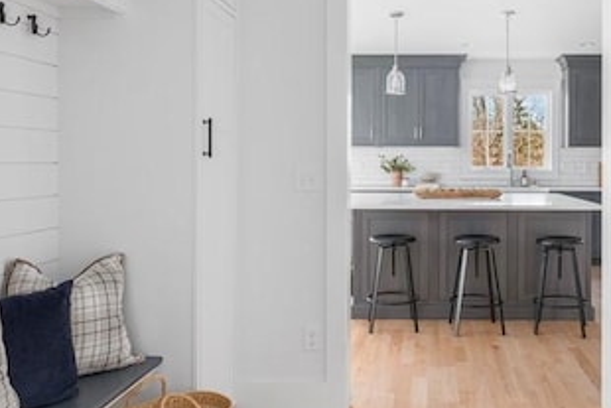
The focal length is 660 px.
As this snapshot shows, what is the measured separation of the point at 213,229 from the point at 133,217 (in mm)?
342

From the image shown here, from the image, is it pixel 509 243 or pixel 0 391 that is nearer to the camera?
pixel 0 391

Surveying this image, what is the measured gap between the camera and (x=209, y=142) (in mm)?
2824

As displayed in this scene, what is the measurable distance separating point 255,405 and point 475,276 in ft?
7.70

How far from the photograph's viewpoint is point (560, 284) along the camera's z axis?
488cm

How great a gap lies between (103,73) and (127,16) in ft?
0.80

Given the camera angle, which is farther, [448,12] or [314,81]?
[448,12]

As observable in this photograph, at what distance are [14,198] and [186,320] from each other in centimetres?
77

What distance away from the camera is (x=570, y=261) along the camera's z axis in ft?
15.8

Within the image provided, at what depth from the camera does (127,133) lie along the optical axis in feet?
8.87

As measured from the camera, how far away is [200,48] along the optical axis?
2.68 m

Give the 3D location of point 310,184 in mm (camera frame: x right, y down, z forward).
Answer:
(32, -95, 3133)

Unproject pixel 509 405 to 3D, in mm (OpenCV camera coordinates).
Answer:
(1009, 990, 3192)

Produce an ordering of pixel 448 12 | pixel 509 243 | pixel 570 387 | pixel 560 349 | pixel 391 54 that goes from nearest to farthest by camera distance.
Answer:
pixel 570 387 < pixel 560 349 < pixel 509 243 < pixel 448 12 < pixel 391 54

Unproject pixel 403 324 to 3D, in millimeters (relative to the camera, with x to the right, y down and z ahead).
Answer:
(746, 903, 4959)

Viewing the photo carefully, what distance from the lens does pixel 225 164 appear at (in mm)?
3023

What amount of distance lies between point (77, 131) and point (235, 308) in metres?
1.07

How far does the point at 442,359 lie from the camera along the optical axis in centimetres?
400

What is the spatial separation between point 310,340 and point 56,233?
1.20 metres

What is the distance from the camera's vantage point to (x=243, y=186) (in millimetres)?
3179

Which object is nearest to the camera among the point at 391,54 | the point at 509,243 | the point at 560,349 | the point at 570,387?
the point at 570,387

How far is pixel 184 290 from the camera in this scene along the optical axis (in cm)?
271
